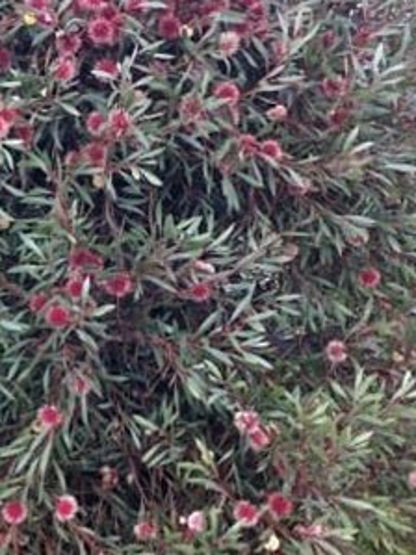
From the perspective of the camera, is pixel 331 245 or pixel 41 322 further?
pixel 331 245

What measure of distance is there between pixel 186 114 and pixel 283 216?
0.34 m

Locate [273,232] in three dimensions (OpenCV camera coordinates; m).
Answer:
(0.13, -0.09, 1.66)

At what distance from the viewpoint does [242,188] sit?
166cm

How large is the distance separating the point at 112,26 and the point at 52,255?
445mm

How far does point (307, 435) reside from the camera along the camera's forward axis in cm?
158

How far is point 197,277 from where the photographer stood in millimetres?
1495

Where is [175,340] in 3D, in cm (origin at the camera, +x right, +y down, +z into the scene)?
(-7, 12, 155)

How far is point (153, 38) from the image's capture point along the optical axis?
157 centimetres

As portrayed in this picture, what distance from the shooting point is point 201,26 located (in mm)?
1573

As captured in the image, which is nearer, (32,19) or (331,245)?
(32,19)

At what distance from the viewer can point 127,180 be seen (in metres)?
1.57

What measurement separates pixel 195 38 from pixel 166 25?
0.30 feet

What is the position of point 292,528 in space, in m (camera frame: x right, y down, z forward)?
(0.17, 0.50, 1.62)

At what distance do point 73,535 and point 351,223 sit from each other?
33.5 inches

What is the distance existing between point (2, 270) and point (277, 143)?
23.6 inches

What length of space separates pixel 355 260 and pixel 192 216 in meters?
0.42

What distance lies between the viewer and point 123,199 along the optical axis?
5.11 feet

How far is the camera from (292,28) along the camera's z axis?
166cm

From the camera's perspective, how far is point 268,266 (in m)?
1.57

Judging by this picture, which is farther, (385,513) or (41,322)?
(385,513)
